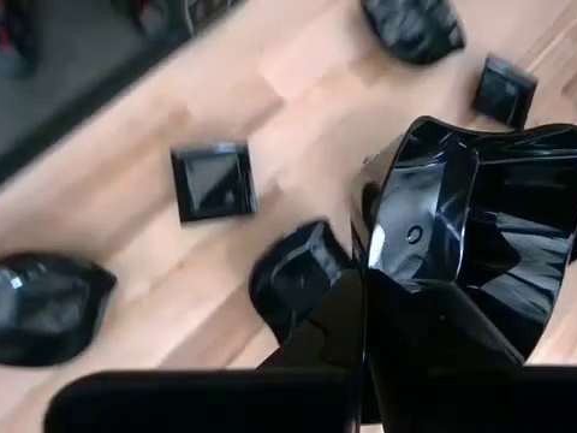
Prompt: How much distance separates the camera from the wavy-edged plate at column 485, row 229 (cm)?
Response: 12.3cm

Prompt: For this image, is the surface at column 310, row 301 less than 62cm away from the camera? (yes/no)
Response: yes

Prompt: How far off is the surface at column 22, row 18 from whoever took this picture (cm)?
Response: 33.1cm

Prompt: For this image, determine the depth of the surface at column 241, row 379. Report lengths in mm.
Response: 35mm

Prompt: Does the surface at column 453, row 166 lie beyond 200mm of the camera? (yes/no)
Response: no

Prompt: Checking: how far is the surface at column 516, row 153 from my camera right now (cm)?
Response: 12.0cm

